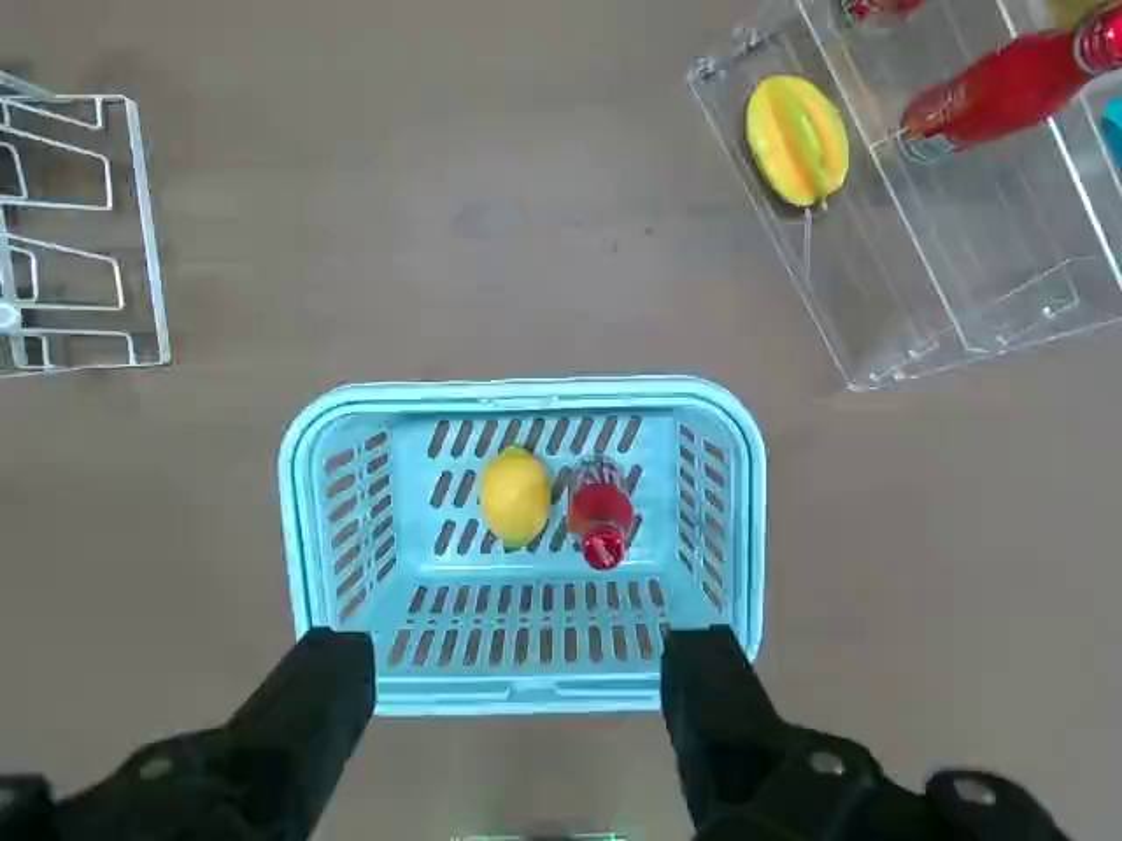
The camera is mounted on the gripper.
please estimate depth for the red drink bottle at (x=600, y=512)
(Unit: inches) Roughly 19.2 inches
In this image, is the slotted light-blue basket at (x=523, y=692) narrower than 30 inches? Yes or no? Yes
